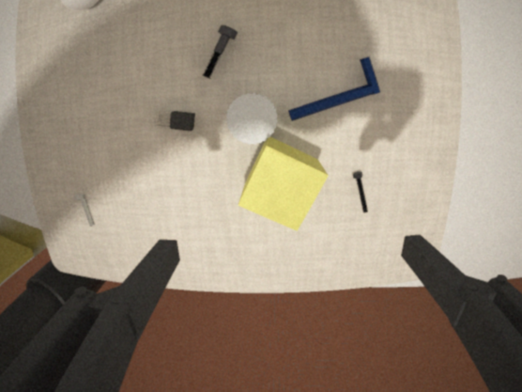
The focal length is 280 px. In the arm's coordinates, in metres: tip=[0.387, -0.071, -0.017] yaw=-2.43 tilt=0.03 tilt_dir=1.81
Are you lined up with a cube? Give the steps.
Cube: pixel (283, 183)
Spot straight below the gripper: (286, 191)
Offset right in the picture ≈ -0.003 m
Offset up in the picture ≈ 0.006 m
Picture right, in the arm's axes = (cos(yaw), sin(yaw)) = (cos(-2.43), sin(-2.43)) = (-0.757, -0.653)
Picture up, in the arm's axes = (-sin(yaw), cos(yaw)) = (0.653, -0.757)
Move = offset right × picture right + offset up × picture up = -0.003 × (-0.757, -0.653) + 0.006 × (0.653, -0.757) = (0.006, -0.003) m
Target = tip + move = (0.387, -0.071) + (0.006, -0.003) = (0.393, -0.074) m
Length of the move = √(0.006² + (-0.003)²) = 0.007 m
Lined up (within 0.02 m)? 0.007 < 0.02, so yes
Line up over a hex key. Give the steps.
Hex key: pixel (342, 96)
Spot straight below the gripper: (286, 191)
Offset right in the picture ≈ 0.045 m
Offset up in the picture ≈ 0.066 m
Picture right, in the arm's axes = (cos(yaw), sin(yaw)) = (cos(-2.43), sin(-2.43)) = (-0.757, -0.653)
Picture up, in the arm's axes = (-sin(yaw), cos(yaw)) = (0.653, -0.757)
Move = offset right × picture right + offset up × picture up = 0.045 × (-0.757, -0.653) + 0.066 × (0.653, -0.757) = (0.009, -0.079) m
Target = tip + move = (0.387, -0.071) + (0.009, -0.079) = (0.396, -0.150) m
Length of the move = √(0.009² + (-0.079)²) = 0.080 m
Lined up before moving (within 0.02 m)? 0.080 ≥ 0.02, so no
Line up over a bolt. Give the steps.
Bolt: pixel (360, 190)
Spot straight below the gripper: (286, 191)
Offset right in the picture ≈ 0.068 m
Offset up in the picture ≈ -0.013 m
Picture right, in the arm's axes = (cos(yaw), sin(yaw)) = (cos(-2.43), sin(-2.43)) = (-0.757, -0.653)
Picture up, in the arm's axes = (-sin(yaw), cos(yaw)) = (0.653, -0.757)
Move = offset right × picture right + offset up × picture up = 0.068 × (-0.757, -0.653) + (-0.013) × (0.653, -0.757) = (-0.060, -0.035) m
Target = tip + move = (0.387, -0.071) + (-0.060, -0.035) = (0.327, -0.106) m
Length of the move = √((-0.060)² + (-0.035)²) = 0.069 m
Lined up before moving (within 0.02 m)? 0.069 ≥ 0.02, so no
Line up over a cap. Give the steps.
Cap: pixel (252, 118)
Spot straight below the gripper: (286, 191)
Offset right in the picture ≈ -0.025 m
Offset up in the picture ≈ 0.049 m
Picture right, in the arm's axes = (cos(yaw), sin(yaw)) = (cos(-2.43), sin(-2.43)) = (-0.757, -0.653)
Picture up, in the arm's axes = (-sin(yaw), cos(yaw)) = (0.653, -0.757)
Move = offset right × picture right + offset up × picture up = -0.025 × (-0.757, -0.653) + 0.049 × (0.653, -0.757) = (0.051, -0.021) m
Target = tip + move = (0.387, -0.071) + (0.051, -0.021) = (0.438, -0.092) m
Length of the move = √(0.051² + (-0.021)²) = 0.055 m
Lined up before moving (within 0.02 m)? 0.055 ≥ 0.02, so no
